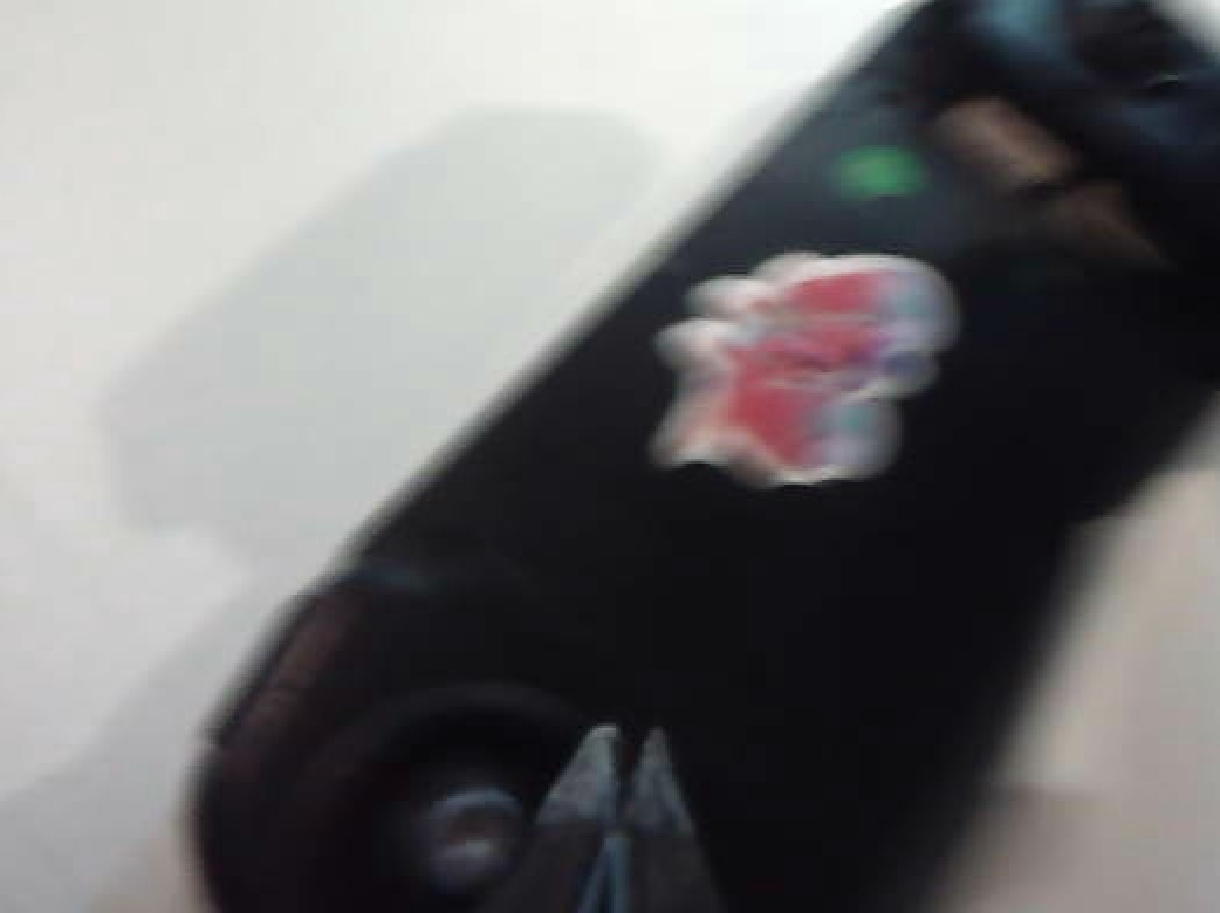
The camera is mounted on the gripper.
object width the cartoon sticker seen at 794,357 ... 4 cm
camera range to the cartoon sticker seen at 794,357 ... 16 cm
